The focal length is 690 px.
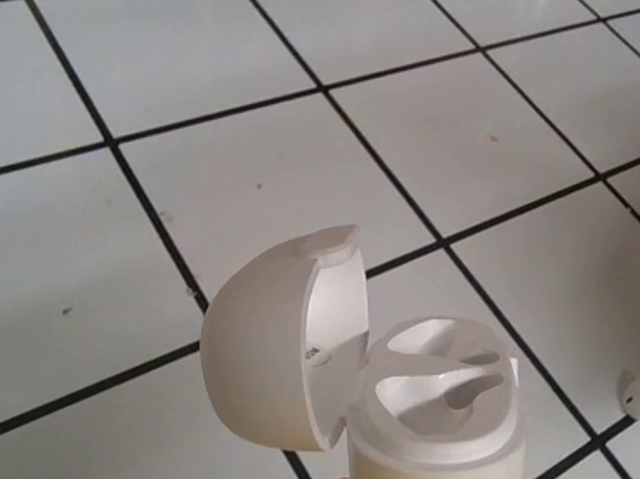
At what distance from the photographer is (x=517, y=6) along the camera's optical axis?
1.330 ft

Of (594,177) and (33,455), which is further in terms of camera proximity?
(594,177)

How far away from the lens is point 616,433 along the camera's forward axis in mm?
239

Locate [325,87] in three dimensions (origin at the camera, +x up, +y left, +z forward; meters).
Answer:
(0.072, -0.003, 0.333)

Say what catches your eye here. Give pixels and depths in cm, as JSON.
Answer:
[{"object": "white charging case", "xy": [434, 455], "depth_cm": 7.0}]

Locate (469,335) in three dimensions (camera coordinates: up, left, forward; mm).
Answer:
(-13, -21, 93)

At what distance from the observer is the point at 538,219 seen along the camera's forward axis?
0.300 metres

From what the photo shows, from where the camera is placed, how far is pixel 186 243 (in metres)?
0.267

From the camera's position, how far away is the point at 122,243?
26.3 cm

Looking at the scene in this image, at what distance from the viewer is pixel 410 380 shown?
0.270ft

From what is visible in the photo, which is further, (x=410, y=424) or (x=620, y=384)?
(x=620, y=384)

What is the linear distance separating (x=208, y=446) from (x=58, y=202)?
0.113 metres

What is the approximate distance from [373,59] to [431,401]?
29.0 cm

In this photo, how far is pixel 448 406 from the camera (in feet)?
0.271

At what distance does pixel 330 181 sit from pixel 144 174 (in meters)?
0.074

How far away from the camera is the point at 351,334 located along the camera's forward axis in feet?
0.350

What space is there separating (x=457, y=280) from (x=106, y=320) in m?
0.131
